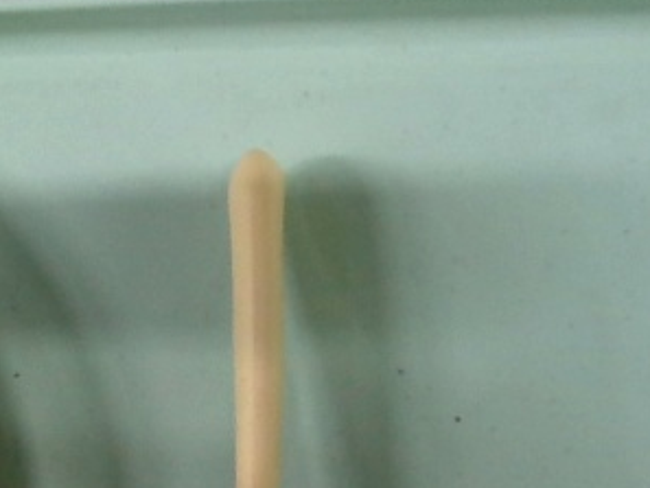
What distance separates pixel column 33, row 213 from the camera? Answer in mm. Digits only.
179

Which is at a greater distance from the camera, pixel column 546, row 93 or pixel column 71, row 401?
pixel column 71, row 401

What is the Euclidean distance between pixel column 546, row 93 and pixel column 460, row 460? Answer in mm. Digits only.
68

